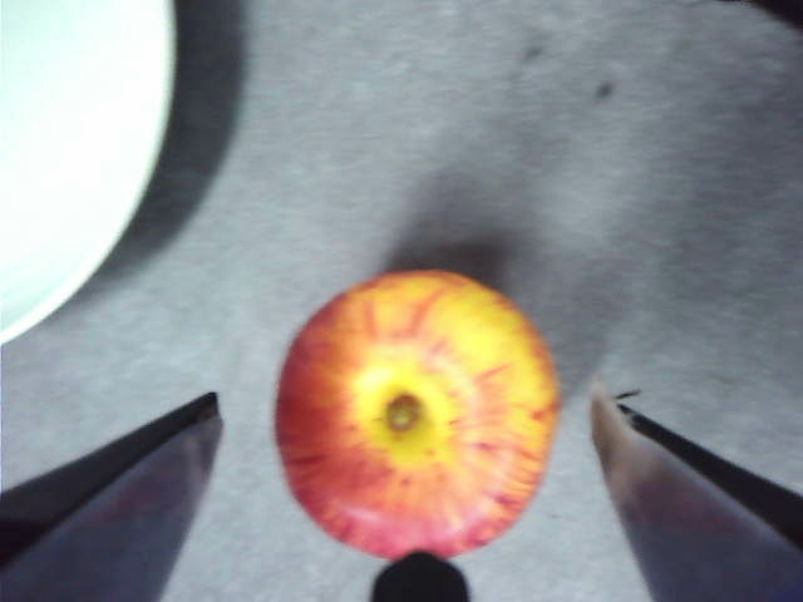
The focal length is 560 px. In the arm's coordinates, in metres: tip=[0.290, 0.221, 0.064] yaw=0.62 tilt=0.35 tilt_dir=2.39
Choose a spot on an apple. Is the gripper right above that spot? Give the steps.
Apple: pixel (417, 406)
Going straight down, the gripper lands at: (410, 408)
Offset right in the picture ≈ 0.003 m
Offset up in the picture ≈ 0.002 m
Picture right, in the arm's axes = (cos(yaw), sin(yaw)) = (cos(0.62), sin(0.62)) = (0.814, 0.581)
Picture up, in the arm's axes = (-sin(yaw), cos(yaw)) = (-0.581, 0.814)
Move = offset right × picture right + offset up × picture up = 0.003 × (0.814, 0.581) + 0.002 × (-0.581, 0.814) = (0.001, 0.003) m
New position = tip + move = (0.290, 0.221) + (0.001, 0.003) = (0.291, 0.224) m
Length of the move = √(0.001² + 0.003²) = 0.003 m
Lined up (within 0.02 m)? 0.003 < 0.02, so yes
